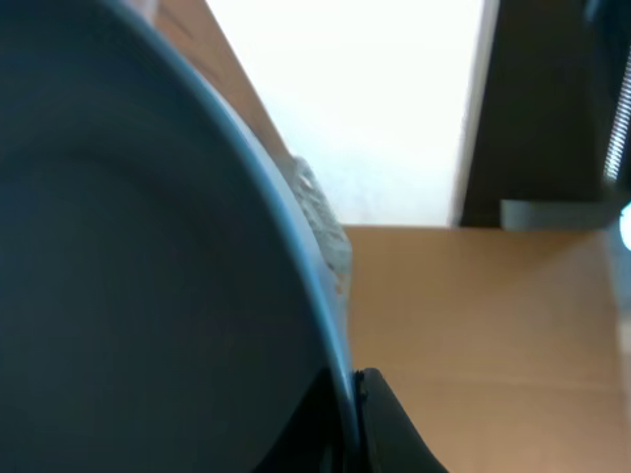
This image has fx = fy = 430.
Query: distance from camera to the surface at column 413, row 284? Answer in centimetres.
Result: Approximately 116.9cm.
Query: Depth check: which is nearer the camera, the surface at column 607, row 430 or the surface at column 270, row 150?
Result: That would be the surface at column 270, row 150.
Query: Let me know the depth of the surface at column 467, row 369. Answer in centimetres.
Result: Looks like 105.9cm.
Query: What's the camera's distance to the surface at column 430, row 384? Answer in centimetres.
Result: 106.6cm, roughly.
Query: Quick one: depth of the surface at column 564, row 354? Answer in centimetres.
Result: Roughly 102.1cm from the viewpoint.
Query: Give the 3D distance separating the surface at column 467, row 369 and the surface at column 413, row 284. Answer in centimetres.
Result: About 26.0cm, straight-line.
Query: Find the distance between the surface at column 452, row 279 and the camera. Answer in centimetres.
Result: Depth: 115.0cm.
